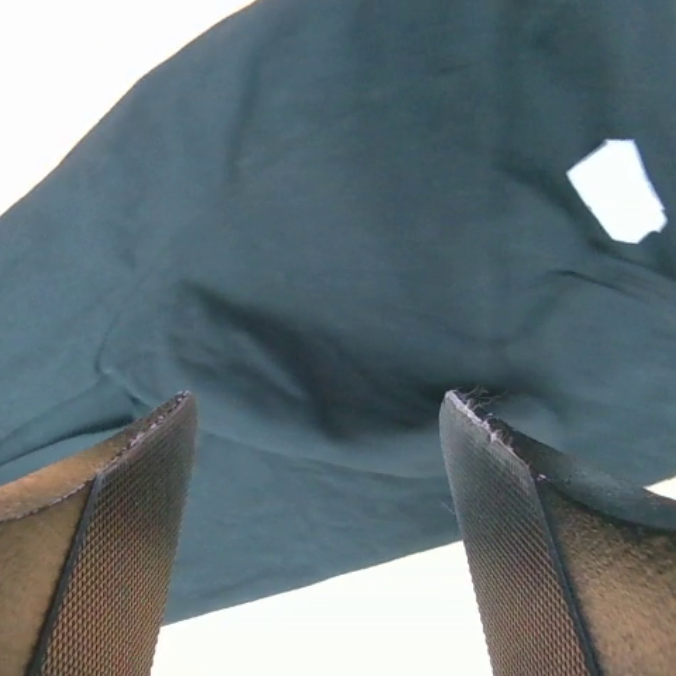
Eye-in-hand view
gripper tip distance to the dark cloth at <324, 226>: 11.6 cm
